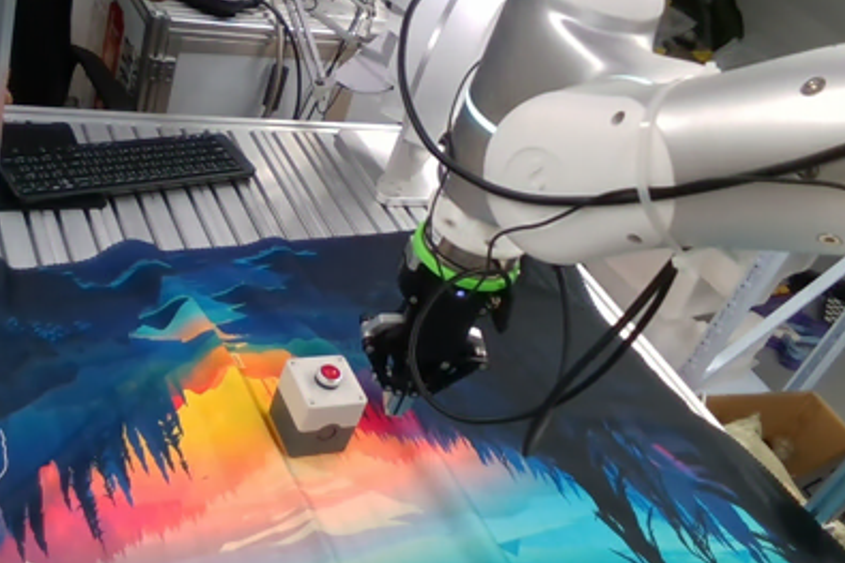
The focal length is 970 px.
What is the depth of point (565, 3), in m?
0.617
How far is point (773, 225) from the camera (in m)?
0.455
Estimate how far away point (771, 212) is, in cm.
45.0
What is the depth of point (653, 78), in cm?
57.0
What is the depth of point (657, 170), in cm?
48.4
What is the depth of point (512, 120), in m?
0.547
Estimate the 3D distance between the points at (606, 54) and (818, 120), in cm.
18.3
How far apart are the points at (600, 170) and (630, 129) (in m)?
0.026
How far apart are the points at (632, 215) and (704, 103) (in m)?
0.066
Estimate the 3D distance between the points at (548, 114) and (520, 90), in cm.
14.2
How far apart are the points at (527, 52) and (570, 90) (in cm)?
11.7
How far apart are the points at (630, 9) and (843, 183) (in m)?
0.224
